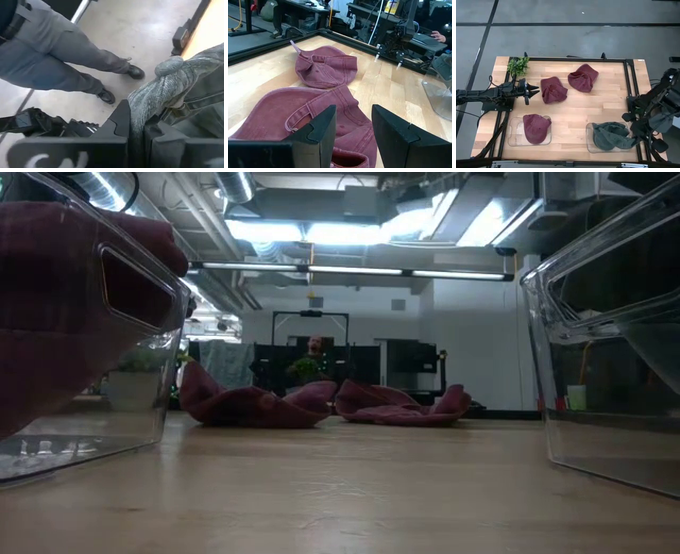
farther from camera: the spot at <210, 37> than the spot at <119, 12>? Answer: No
farther from camera: the spot at <165, 137> than the spot at <163, 14>? Answer: No
farther from camera: the spot at <64, 112> than the spot at <112, 35>? Answer: No
Along the viewing direction, how far away is the spot at <28, 120> (centimetres)? Number only. Answer: 47
What distance is there between the spot at <64, 112> and the spot at <119, 12> (centimetres)? Number only. Answer: 152
